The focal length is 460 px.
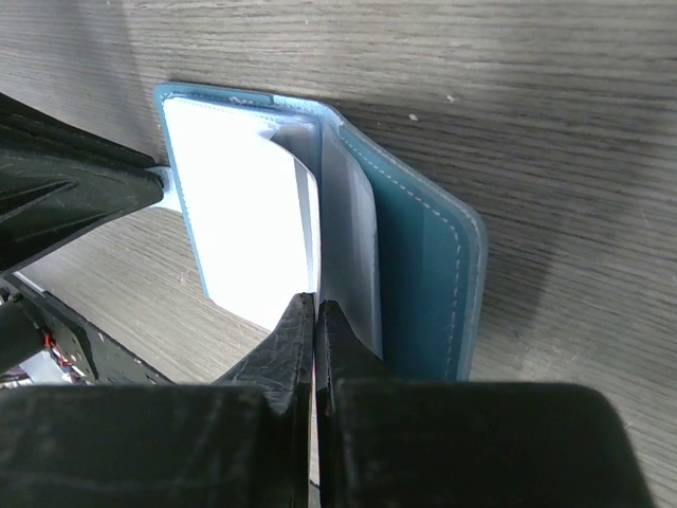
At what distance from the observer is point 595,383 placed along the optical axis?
13.0 centimetres

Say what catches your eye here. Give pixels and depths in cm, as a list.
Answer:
- white credit card (309, 227): 14.9 cm

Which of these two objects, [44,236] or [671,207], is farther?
[44,236]

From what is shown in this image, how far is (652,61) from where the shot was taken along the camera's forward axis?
9.0 cm

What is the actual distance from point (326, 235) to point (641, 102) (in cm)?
8.7

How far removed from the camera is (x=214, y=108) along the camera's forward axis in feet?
0.520

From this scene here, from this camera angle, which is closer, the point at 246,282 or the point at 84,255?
the point at 246,282

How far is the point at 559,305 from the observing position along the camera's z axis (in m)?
0.125

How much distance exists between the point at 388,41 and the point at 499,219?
0.055 metres

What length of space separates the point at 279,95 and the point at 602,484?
0.453ft

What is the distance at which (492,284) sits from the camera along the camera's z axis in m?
0.134

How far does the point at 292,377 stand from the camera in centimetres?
8.2

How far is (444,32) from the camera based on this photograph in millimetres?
109

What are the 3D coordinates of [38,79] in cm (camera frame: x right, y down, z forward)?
(-16.3, -9.5, 24.3)

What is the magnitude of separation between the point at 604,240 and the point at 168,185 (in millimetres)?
174

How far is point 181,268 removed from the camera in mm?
246

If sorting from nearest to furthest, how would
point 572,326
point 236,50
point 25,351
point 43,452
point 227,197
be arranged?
point 43,452 < point 572,326 < point 236,50 < point 227,197 < point 25,351

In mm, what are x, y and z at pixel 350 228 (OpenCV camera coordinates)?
(4, -8, 138)
